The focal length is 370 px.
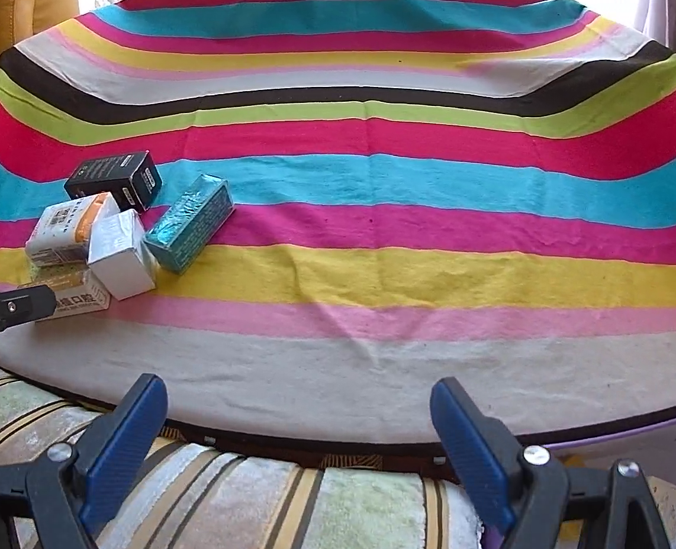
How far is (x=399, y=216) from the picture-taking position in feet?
0.86

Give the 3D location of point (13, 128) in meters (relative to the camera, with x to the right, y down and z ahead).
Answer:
(-0.398, -0.189, 0.291)

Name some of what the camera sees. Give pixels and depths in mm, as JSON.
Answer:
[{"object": "striped cushion", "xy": [265, 548], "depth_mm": 109}]

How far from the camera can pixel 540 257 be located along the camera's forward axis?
23.9cm

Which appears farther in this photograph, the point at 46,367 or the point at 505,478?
the point at 46,367

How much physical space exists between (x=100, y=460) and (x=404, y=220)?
0.24m

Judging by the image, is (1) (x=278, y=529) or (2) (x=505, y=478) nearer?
(2) (x=505, y=478)

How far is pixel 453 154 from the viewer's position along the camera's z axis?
31.0cm

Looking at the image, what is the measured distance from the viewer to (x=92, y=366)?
7.66 inches

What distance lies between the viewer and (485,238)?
250 mm

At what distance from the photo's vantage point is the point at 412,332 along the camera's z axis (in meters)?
0.21

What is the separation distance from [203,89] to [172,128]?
0.338 ft

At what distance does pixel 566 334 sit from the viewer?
0.20 m

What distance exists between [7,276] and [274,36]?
1.642 ft

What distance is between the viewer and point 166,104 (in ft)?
1.32

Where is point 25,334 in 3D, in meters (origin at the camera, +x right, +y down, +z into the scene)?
(-0.245, 0.048, 0.206)

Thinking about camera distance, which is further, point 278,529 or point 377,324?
point 377,324

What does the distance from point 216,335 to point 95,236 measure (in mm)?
107
